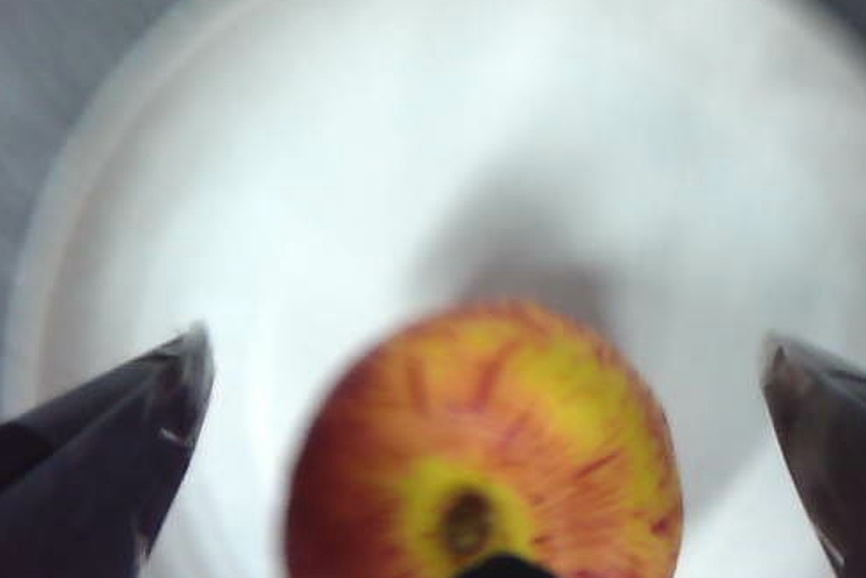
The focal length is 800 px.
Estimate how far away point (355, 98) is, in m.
0.191
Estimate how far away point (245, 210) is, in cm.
19.2
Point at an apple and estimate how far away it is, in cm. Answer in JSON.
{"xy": [487, 476], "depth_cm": 11.5}
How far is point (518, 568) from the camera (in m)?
0.101
